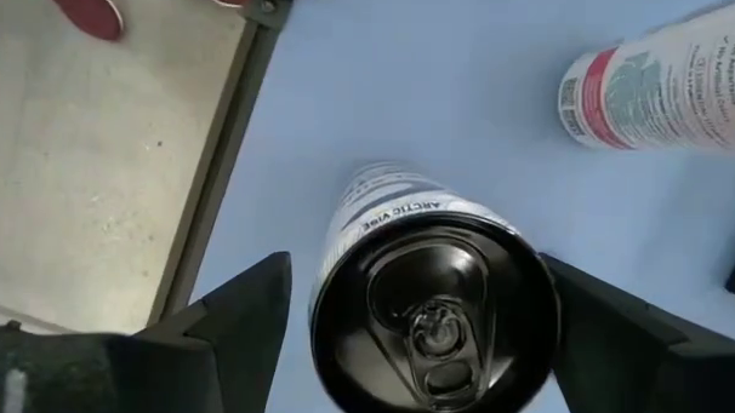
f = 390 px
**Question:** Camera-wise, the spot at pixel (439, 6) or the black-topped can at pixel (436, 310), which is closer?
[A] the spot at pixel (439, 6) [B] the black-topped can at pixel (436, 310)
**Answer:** B

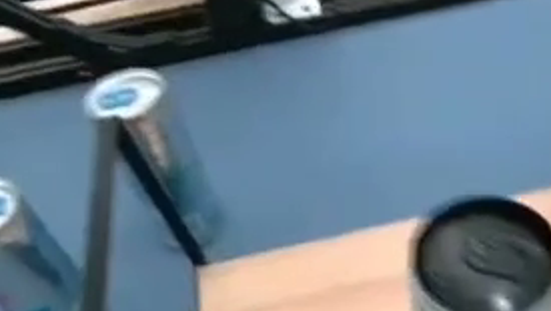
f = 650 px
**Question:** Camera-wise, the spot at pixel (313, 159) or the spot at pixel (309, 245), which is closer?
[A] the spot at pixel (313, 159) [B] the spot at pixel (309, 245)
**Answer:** B

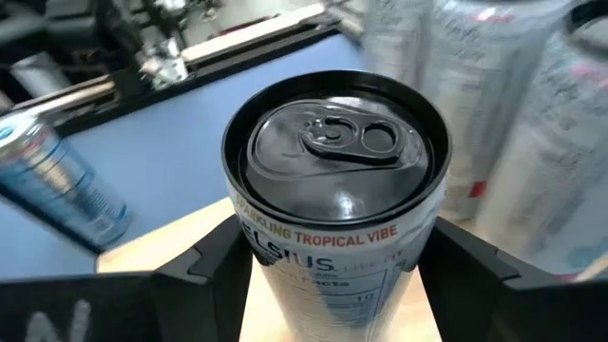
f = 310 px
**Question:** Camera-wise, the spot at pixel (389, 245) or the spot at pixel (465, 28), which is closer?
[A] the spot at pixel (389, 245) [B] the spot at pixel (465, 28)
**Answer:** A

